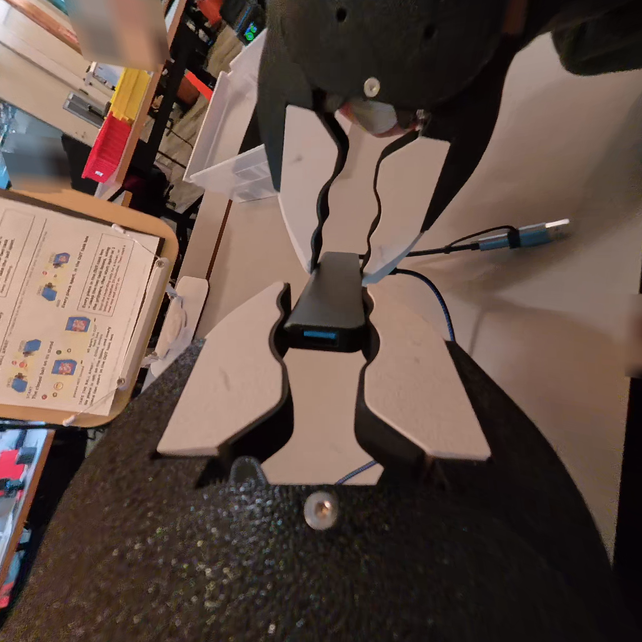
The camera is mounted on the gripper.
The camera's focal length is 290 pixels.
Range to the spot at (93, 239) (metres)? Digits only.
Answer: 0.450
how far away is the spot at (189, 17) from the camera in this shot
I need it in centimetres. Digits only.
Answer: 408.9
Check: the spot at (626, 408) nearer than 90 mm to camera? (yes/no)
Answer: No.
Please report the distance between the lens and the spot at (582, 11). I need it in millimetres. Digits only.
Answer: 115
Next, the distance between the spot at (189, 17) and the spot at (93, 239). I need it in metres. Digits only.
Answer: 5.847
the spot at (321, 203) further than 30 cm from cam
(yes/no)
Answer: No.
